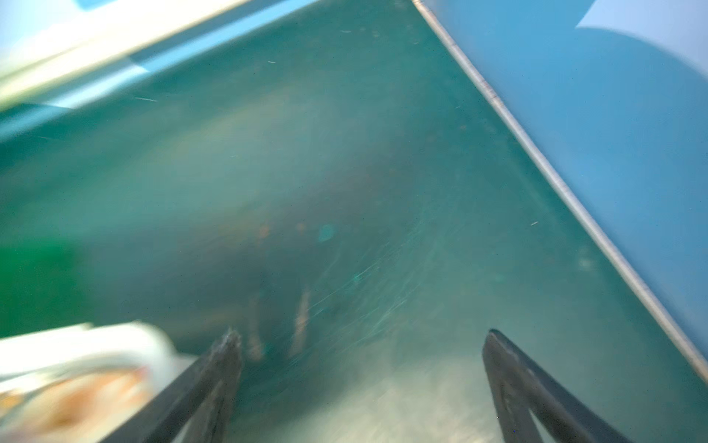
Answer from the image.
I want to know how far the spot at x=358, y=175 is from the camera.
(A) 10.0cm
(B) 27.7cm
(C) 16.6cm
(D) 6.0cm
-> (B)
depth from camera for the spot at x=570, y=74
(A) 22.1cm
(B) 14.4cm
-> (A)
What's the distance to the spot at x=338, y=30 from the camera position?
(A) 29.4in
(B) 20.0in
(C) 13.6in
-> (C)
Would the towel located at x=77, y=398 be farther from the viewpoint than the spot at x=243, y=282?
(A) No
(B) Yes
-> (A)
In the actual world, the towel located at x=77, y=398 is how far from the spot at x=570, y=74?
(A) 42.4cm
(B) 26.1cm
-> (A)
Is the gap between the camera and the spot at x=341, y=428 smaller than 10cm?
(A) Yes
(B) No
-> (B)
